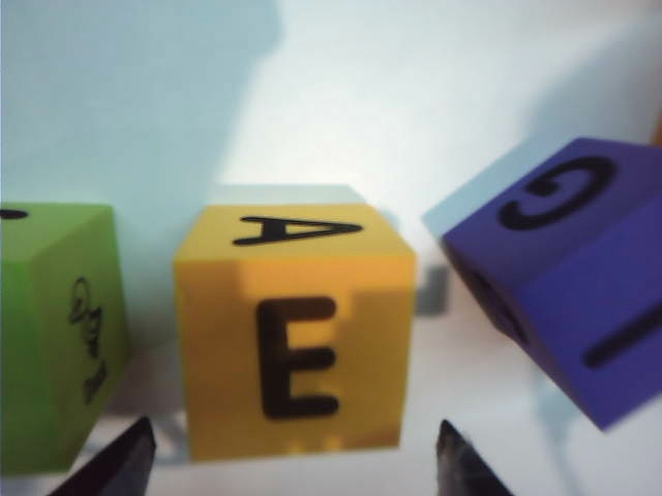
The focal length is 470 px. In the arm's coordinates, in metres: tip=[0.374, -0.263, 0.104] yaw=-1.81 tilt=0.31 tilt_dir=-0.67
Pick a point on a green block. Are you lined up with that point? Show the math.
Green block: at (65, 338)
Spot straight below the gripper: (292, 404)
Error right in the picture ≈ -0.050 m
Error up in the picture ≈ 0.015 m
Picture right, in the arm's axes = (cos(yaw), sin(yaw)) = (cos(-1.81), sin(-1.81)) = (-0.237, -0.972)
Picture up, in the arm's axes = (-sin(yaw), cos(yaw)) = (0.972, -0.237)
Move = error right × picture right + error up × picture up = -0.050 × (-0.237, -0.972) + 0.015 × (0.972, -0.237) = (0.026, 0.045) m
Target = tip + move = (0.374, -0.263) + (0.026, 0.045) = (0.400, -0.218) m
Length of the move = √(0.026² + 0.045²) = 0.052 m
Lined up (within 0.02 m)? 0.052 ≥ 0.02, so no
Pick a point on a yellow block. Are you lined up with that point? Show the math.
Yellow block: at (295, 310)
Spot straight below the gripper: (292, 404)
Error right in the picture ≈ 0.000 m
Error up in the picture ≈ 0.024 m
Picture right, in the arm's axes = (cos(yaw), sin(yaw)) = (cos(-1.81), sin(-1.81)) = (-0.237, -0.972)
Picture up, in the arm's axes = (-sin(yaw), cos(yaw)) = (0.972, -0.237)
Move = error right × picture right + error up × picture up = 0.000 × (-0.237, -0.972) + 0.024 × (0.972, -0.237) = (0.023, -0.006) m
Target = tip + move = (0.374, -0.263) + (0.023, -0.006) = (0.397, -0.269) m
Length of the move = √(0.023² + (-0.006)²) = 0.024 m
Lined up (within 0.02 m)? 0.024 ≥ 0.02, so no
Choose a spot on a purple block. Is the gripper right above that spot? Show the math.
Purple block: at (557, 257)
Spot straight below the gripper: (292, 404)
Error right in the picture ≈ 0.059 m
Error up in the picture ≈ 0.034 m
Picture right, in the arm's axes = (cos(yaw), sin(yaw)) = (cos(-1.81), sin(-1.81)) = (-0.237, -0.972)
Picture up, in the arm's axes = (-sin(yaw), cos(yaw)) = (0.972, -0.237)
Move = error right × picture right + error up × picture up = 0.059 × (-0.237, -0.972) + 0.034 × (0.972, -0.237) = (0.019, -0.065) m
Target = tip + move = (0.374, -0.263) + (0.019, -0.065) = (0.393, -0.328) m
Length of the move = √(0.019² + (-0.065)²) = 0.068 m
Lined up (within 0.02 m)? 0.068 ≥ 0.02, so no
